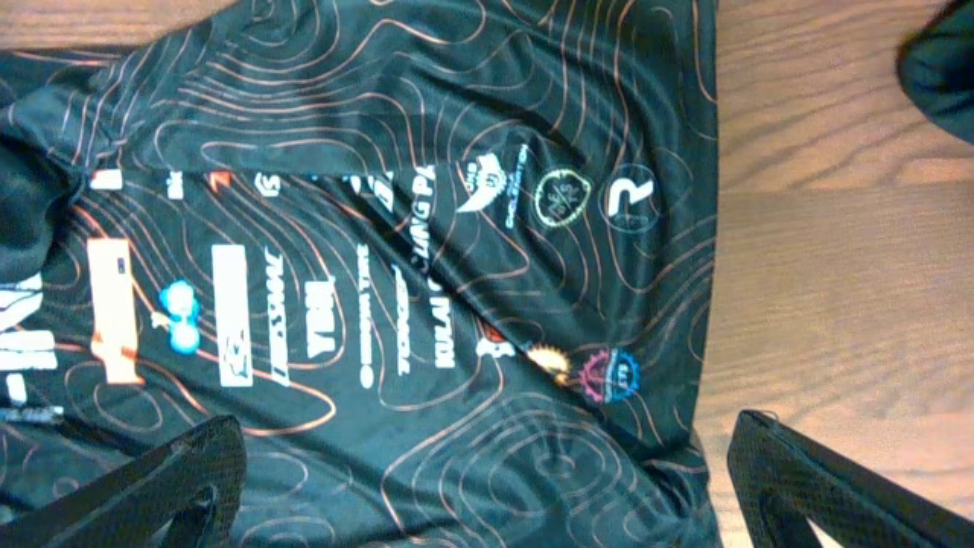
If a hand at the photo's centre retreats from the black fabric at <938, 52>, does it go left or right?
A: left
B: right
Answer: A
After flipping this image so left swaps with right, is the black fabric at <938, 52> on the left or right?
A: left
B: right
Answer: A
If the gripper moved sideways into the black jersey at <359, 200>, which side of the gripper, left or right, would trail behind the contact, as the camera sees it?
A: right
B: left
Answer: A
